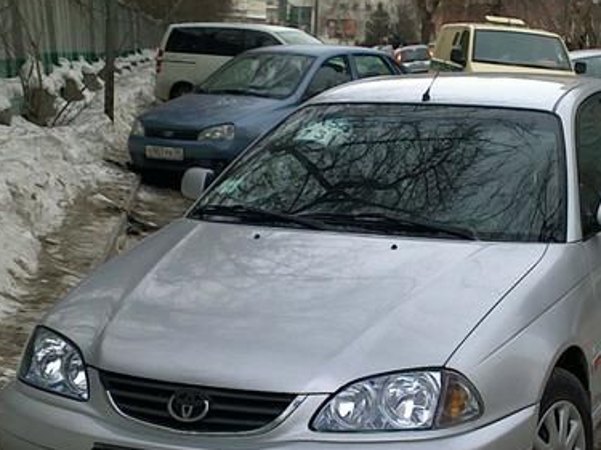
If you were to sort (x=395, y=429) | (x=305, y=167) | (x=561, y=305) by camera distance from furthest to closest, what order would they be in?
1. (x=305, y=167)
2. (x=561, y=305)
3. (x=395, y=429)

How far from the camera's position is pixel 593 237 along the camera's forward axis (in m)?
4.07

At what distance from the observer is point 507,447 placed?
3180mm

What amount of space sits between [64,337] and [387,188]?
1422 mm

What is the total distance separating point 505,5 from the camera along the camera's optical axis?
1539 inches

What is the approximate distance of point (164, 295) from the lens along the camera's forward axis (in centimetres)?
369

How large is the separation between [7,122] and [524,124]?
927 cm

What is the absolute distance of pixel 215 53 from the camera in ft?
63.4

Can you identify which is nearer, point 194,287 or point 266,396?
point 266,396

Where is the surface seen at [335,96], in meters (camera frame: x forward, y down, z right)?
(5.08, -0.61, 0.17)

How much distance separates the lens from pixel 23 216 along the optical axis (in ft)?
26.5

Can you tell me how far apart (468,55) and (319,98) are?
394 inches

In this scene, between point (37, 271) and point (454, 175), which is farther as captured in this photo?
point (37, 271)

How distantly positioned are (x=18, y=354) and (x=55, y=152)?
617cm

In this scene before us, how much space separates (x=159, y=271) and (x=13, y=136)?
8.30m

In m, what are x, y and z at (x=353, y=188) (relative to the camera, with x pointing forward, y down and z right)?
(4.35, -0.15, 0.22)

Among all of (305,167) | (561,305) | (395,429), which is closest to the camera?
(395,429)

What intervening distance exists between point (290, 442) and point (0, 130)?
9638mm

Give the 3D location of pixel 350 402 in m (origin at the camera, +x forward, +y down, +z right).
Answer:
(3.09, 0.51, 0.14)

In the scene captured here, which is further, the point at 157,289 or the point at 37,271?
the point at 37,271

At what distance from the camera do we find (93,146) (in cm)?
1278

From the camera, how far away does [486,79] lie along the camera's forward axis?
506 cm

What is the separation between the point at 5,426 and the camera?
3.54 metres
